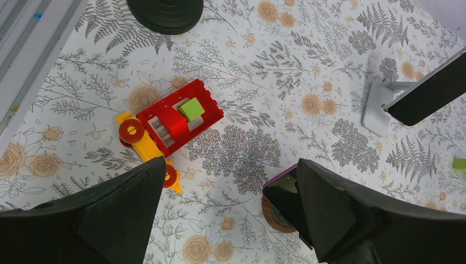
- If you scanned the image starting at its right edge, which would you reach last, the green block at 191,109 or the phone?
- the green block
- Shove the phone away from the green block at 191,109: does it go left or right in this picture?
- right
